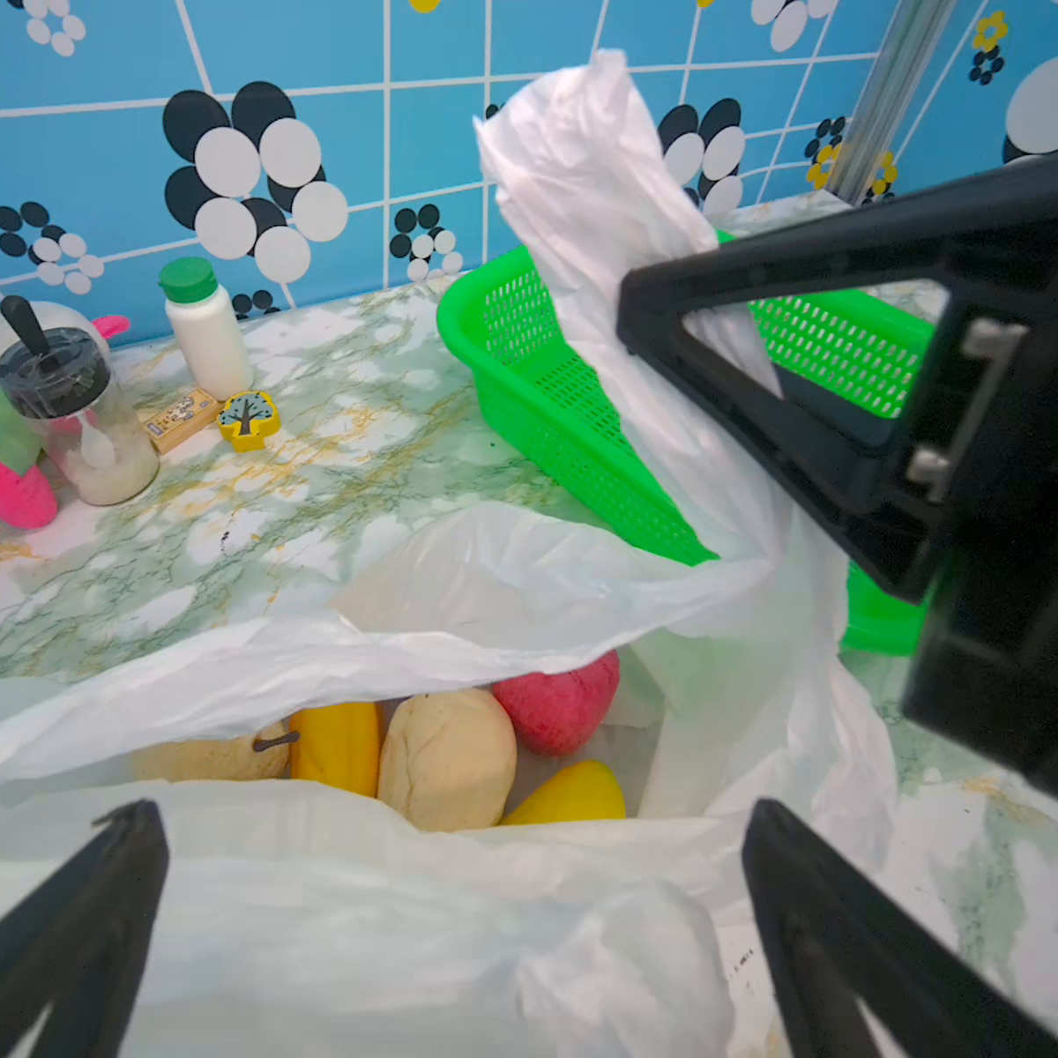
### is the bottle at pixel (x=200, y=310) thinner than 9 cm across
yes

